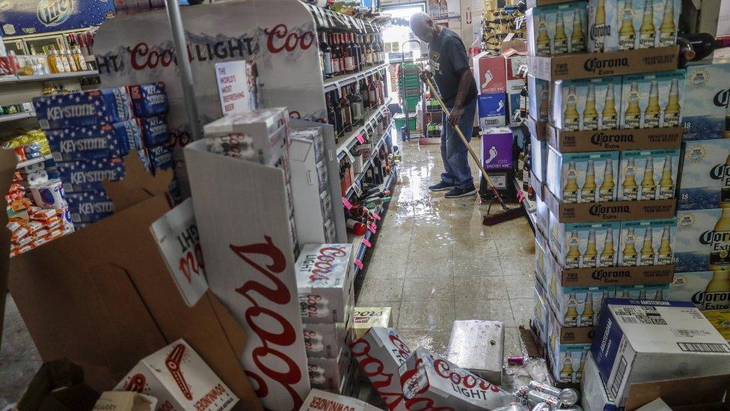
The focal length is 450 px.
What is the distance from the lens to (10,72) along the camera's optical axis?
4.51m

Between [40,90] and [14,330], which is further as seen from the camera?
[40,90]

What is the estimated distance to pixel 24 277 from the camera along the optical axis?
181cm

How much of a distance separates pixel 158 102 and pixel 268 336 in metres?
1.59

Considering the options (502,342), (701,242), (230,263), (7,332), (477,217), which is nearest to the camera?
(230,263)

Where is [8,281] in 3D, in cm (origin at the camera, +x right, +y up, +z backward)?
(-143, -31, -180)

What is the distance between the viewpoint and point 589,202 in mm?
2139

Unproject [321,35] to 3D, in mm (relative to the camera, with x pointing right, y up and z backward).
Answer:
(-380, 1476, -3887)

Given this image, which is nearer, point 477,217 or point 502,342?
point 502,342

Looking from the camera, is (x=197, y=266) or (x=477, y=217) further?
(x=477, y=217)

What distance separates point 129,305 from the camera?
5.90 ft

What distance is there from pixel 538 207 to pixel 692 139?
0.85 meters

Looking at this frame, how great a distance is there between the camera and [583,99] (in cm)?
207

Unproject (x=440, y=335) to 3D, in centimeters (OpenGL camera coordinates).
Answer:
(51, -89, -306)

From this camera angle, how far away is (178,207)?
1.65 m

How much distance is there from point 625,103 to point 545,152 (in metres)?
0.46

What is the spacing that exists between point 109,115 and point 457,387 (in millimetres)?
2100

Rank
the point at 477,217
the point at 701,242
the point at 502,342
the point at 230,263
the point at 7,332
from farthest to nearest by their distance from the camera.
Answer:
the point at 477,217, the point at 7,332, the point at 502,342, the point at 701,242, the point at 230,263

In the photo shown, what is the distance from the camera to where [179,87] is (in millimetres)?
2721

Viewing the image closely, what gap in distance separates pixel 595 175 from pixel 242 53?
2.10 m

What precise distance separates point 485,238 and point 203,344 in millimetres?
3366

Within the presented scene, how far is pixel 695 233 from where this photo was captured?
7.20 feet

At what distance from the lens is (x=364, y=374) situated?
239cm
